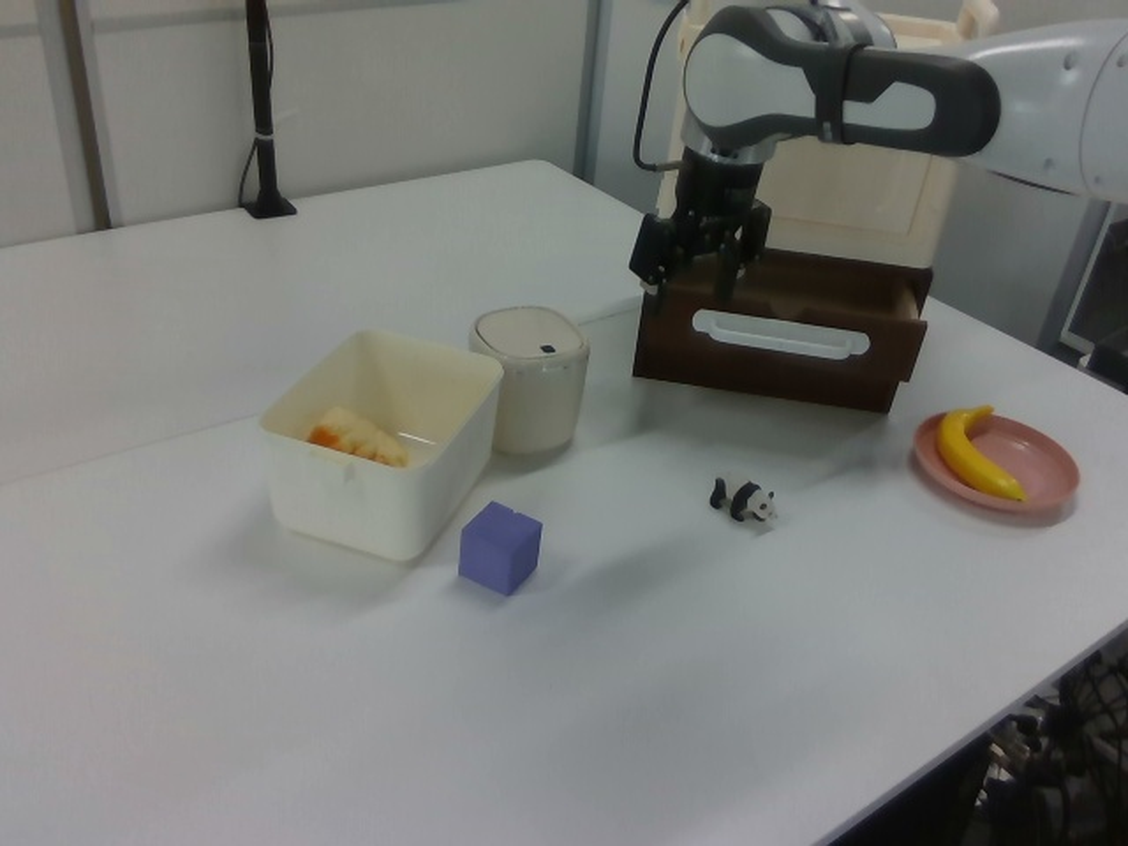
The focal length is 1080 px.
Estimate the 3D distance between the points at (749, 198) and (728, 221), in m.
0.045
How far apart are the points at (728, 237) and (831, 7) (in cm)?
24.6
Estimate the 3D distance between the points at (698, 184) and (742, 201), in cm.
4.4
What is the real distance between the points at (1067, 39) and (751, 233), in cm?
42.7
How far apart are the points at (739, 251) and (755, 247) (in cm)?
2.8
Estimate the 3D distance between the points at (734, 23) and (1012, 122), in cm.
21.7
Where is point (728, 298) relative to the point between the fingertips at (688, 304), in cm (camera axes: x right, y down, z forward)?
4.3, -0.7, 1.3
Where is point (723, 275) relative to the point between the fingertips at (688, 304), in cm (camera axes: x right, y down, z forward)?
3.7, -3.0, 1.1
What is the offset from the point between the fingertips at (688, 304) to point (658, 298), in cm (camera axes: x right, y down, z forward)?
-3.4, 0.0, -4.2
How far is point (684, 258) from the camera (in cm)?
100.8
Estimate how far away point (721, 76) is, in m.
0.782
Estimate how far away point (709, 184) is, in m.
0.962
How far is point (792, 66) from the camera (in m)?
0.746
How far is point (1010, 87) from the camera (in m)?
0.660
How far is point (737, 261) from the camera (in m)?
1.060
